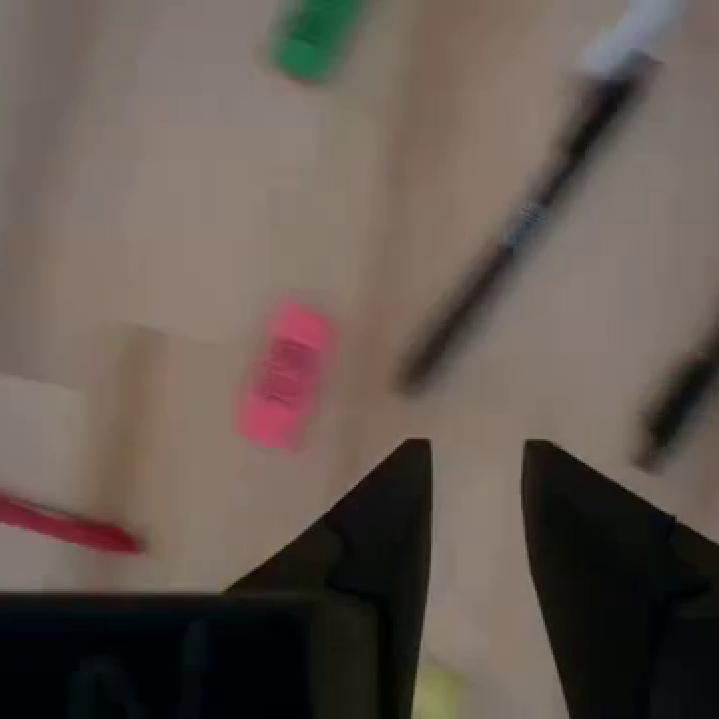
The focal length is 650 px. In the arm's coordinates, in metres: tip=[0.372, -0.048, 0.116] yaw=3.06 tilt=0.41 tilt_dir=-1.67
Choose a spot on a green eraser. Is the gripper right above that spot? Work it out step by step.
Green eraser: at (318, 36)
Where the gripper would land: (457, 439)
Gap right in the image ≈ -0.049 m
Gap up in the image ≈ 0.140 m
Image right, in the arm's axes = (cos(yaw), sin(yaw)) = (cos(3.06), sin(3.06)) = (-0.997, 0.082)
Image up, in the arm's axes = (-sin(yaw), cos(yaw)) = (-0.082, -0.997)
Move = gap right × image right + gap up × image up = -0.049 × (-0.997, 0.082) + 0.140 × (-0.082, -0.997) = (0.037, -0.144) m
New position = tip + move = (0.372, -0.048) + (0.037, -0.144) = (0.409, -0.192) m
Distance to move = √(0.037² + (-0.144)²) = 0.149 m
Lined up (within 0.02 m)? 0.149 ≥ 0.02, so no
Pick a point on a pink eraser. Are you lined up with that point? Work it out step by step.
Pink eraser: at (286, 374)
Where the gripper would land: (457, 439)
Gap right in the image ≈ -0.061 m
Gap up in the image ≈ 0.023 m
Image right, in the arm's axes = (cos(yaw), sin(yaw)) = (cos(3.06), sin(3.06)) = (-0.997, 0.082)
Image up, in the arm's axes = (-sin(yaw), cos(yaw)) = (-0.082, -0.997)
Move = gap right × image right + gap up × image up = -0.061 × (-0.997, 0.082) + 0.023 × (-0.082, -0.997) = (0.059, -0.028) m
New position = tip + move = (0.372, -0.048) + (0.059, -0.028) = (0.431, -0.076) m
Distance to move = √(0.059² + (-0.028)²) = 0.065 m
Lined up (within 0.02 m)? 0.065 ≥ 0.02, so no
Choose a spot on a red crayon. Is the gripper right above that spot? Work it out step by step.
Red crayon: at (14, 514)
Where the gripper would land: (457, 439)
Gap right in the image ≈ -0.156 m
Gap up in the image ≈ -0.026 m
Image right, in the arm's axes = (cos(yaw), sin(yaw)) = (cos(3.06), sin(3.06)) = (-0.997, 0.082)
Image up, in the arm's axes = (-sin(yaw), cos(yaw)) = (-0.082, -0.997)
Move = gap right × image right + gap up × image up = -0.156 × (-0.997, 0.082) + (-0.026) × (-0.082, -0.997) = (0.158, 0.013) m
New position = tip + move = (0.372, -0.048) + (0.158, 0.013) = (0.530, -0.035) m
Distance to move = √(0.158² + 0.013²) = 0.159 m
Lined up (within 0.02 m)? 0.159 ≥ 0.02, so no
